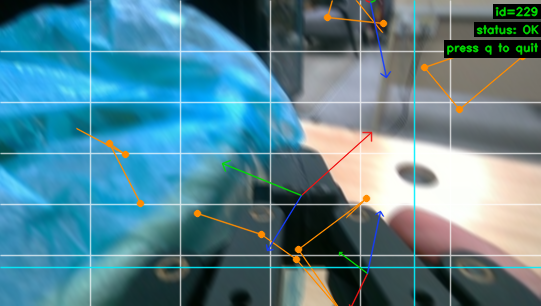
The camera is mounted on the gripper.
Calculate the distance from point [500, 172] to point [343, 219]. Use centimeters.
40.8cm
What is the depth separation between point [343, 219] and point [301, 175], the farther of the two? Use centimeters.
2.2cm
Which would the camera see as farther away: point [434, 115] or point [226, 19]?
point [434, 115]
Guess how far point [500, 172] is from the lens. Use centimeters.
36.0cm
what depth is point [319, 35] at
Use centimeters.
303.7cm
